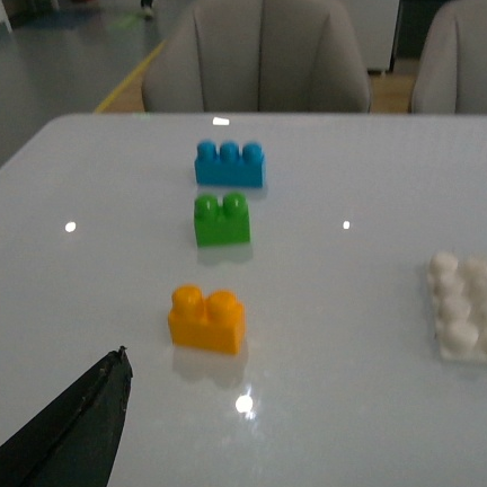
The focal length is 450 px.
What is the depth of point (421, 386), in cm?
38.5
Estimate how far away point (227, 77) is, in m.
1.009
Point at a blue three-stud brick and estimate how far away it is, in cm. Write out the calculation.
Pixel: (227, 168)
Endpoints: (195, 162), (264, 165)
Size in pixels = √((264 − 195)² + (165 − 162)²) = 69 px
Physical size ≈ 9.5 cm
Distance = focal length × physical size ÷ size in pixels = 450 × 9.5 ÷ 69 = 62.0 cm
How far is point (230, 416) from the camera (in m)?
0.369
